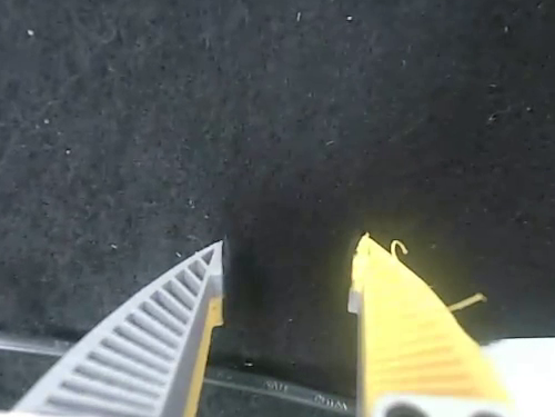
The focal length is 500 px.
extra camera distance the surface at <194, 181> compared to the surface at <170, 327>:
3 cm
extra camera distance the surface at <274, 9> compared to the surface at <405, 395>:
5 cm
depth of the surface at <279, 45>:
12 cm
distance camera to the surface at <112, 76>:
12 cm
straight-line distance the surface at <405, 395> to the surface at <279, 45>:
8 cm
